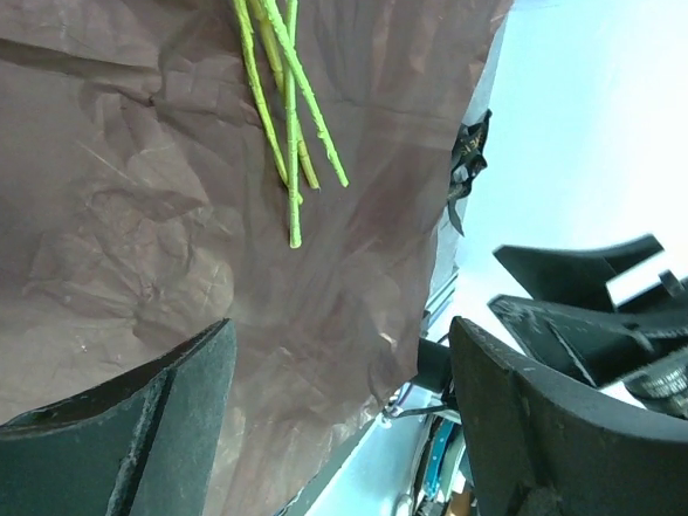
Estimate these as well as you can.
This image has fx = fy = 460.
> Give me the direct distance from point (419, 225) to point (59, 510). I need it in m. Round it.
about 0.39 m
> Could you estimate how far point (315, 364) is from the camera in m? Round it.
about 0.36 m
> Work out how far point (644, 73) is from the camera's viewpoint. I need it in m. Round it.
about 0.68 m
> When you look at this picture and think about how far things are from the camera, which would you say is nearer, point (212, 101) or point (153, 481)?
point (153, 481)
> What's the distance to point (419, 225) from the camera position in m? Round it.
about 0.43 m
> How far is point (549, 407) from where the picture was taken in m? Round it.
about 0.08 m
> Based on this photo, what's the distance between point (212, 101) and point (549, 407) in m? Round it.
about 0.18 m
